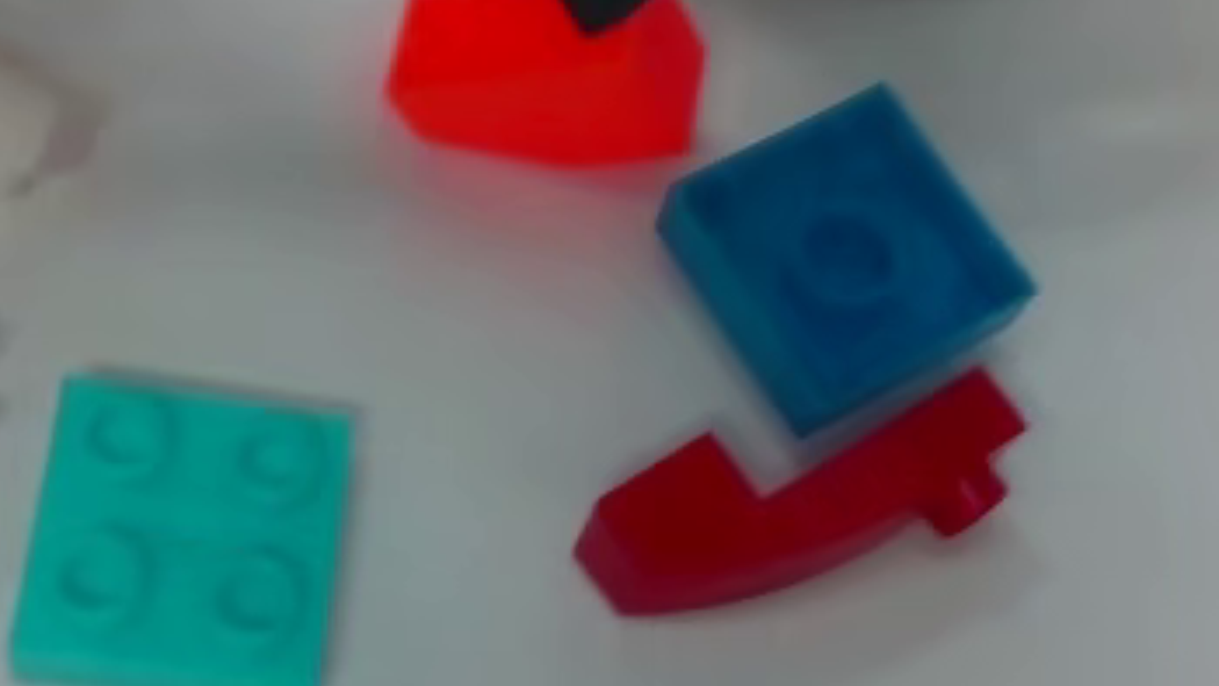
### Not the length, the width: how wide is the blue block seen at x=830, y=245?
Around 3.3 cm

